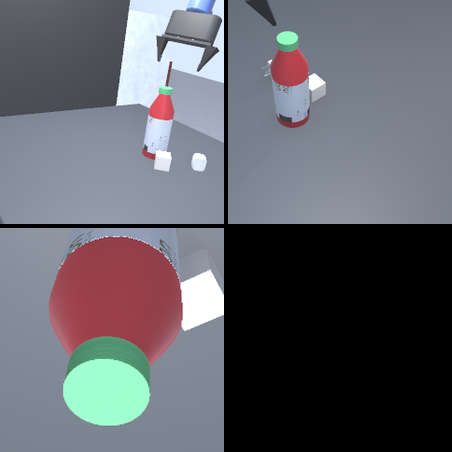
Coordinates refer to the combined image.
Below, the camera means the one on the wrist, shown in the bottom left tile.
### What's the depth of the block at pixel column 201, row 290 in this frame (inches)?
approx. 12.3 in

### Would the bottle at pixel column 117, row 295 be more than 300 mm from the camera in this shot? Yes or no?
no

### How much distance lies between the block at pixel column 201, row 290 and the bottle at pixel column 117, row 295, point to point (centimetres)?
approx. 12.5 cm

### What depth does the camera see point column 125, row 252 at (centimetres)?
approx. 21.0 cm

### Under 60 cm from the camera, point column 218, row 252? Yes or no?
yes

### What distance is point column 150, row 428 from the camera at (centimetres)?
approx. 42.4 cm

